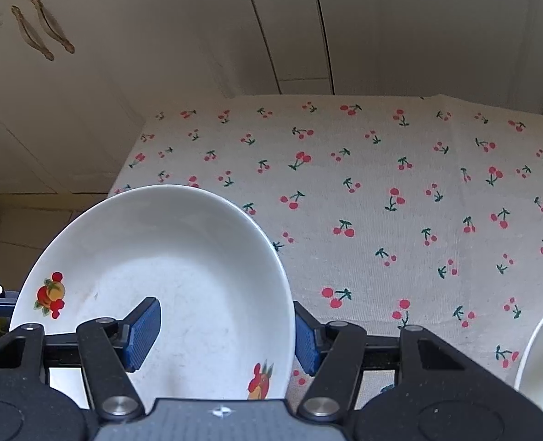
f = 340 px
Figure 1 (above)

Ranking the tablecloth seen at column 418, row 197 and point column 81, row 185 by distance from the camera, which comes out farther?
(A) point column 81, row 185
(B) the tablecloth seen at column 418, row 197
(A) point column 81, row 185
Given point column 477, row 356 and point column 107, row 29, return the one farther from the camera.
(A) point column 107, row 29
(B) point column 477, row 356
(A) point column 107, row 29
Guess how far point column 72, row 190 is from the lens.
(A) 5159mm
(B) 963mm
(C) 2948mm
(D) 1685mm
(B) 963mm
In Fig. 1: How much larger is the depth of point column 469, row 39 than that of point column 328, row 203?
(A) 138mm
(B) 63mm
(A) 138mm
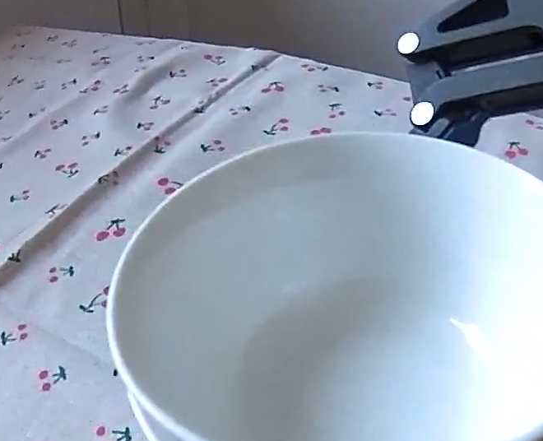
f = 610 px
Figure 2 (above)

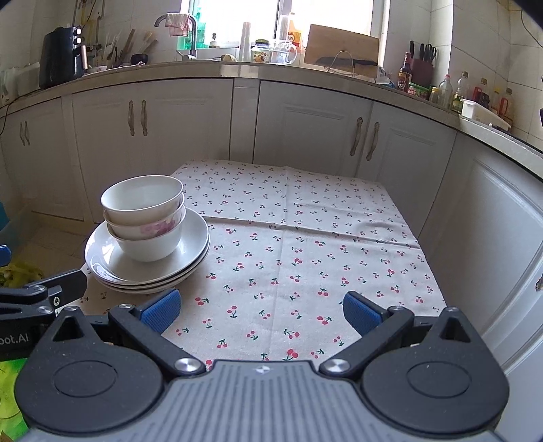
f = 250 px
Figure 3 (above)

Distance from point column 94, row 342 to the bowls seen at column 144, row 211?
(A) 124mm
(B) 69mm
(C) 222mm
(C) 222mm
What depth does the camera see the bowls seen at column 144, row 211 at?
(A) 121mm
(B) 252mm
(B) 252mm
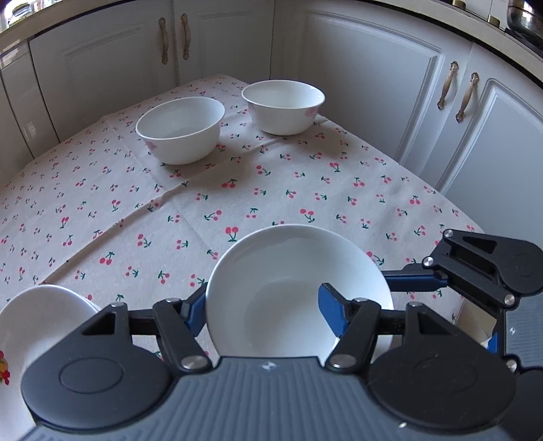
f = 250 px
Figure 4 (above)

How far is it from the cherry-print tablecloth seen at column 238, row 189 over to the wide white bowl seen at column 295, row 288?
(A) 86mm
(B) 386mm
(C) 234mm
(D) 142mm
(D) 142mm
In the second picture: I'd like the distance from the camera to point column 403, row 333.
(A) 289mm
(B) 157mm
(B) 157mm
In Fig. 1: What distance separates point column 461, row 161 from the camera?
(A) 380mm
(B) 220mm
(B) 220mm
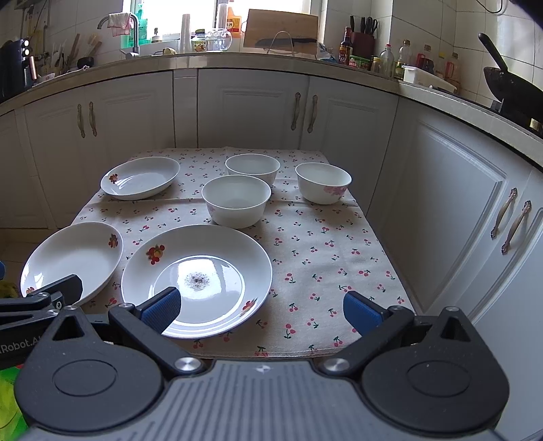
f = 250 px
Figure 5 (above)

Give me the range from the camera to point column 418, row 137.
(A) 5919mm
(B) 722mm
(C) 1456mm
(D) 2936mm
(B) 722mm
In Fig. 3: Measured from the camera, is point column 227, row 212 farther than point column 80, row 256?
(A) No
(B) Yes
(A) No
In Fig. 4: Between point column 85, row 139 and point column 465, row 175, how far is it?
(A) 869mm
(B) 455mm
(A) 869mm
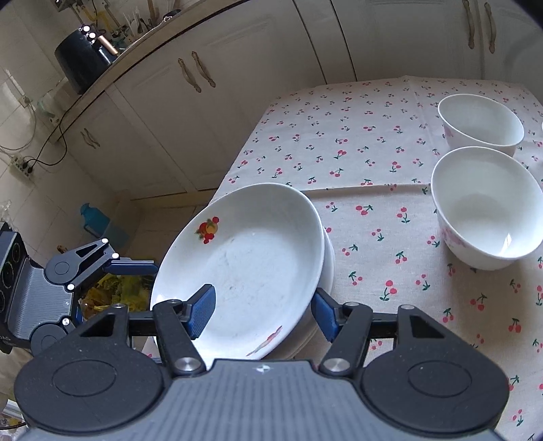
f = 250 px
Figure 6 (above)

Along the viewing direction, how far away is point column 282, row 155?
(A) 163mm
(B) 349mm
(B) 349mm
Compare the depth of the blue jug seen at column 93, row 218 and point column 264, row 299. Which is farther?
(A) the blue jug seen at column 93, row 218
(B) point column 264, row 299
(A) the blue jug seen at column 93, row 218
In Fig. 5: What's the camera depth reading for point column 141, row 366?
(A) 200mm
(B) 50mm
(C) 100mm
(B) 50mm
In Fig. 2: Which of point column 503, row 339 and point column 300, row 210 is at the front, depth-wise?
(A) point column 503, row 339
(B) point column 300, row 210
(A) point column 503, row 339
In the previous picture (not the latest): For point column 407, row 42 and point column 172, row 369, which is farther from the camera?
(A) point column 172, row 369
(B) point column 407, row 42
(B) point column 407, row 42
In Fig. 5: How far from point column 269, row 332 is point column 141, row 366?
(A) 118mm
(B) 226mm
(B) 226mm
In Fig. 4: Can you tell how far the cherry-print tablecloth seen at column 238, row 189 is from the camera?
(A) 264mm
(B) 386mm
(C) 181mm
(A) 264mm
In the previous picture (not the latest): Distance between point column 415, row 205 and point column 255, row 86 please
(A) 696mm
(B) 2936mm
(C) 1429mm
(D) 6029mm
(A) 696mm
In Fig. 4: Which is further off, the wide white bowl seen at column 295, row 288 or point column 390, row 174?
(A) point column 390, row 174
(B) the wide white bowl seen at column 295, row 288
(A) point column 390, row 174
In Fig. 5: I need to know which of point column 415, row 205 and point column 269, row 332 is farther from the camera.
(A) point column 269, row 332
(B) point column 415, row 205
(B) point column 415, row 205
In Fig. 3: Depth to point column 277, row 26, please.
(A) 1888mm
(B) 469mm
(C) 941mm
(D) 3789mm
(C) 941mm
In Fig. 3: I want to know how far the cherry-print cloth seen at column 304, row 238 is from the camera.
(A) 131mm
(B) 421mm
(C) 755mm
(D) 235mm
(B) 421mm
